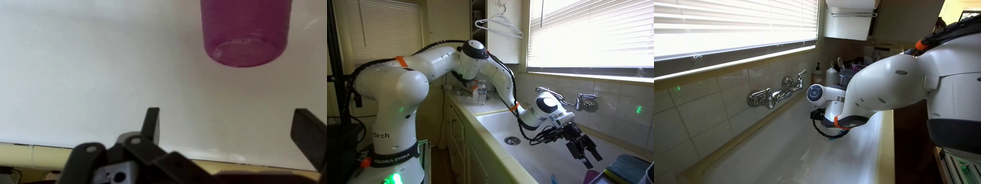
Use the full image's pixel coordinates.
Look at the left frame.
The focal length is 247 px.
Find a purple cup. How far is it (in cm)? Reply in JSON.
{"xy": [247, 17], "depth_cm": 15.3}
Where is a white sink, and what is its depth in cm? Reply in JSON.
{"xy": [62, 86], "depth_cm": 23.4}
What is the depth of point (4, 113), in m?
0.23
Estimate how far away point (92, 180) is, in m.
0.09
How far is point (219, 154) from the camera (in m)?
0.25
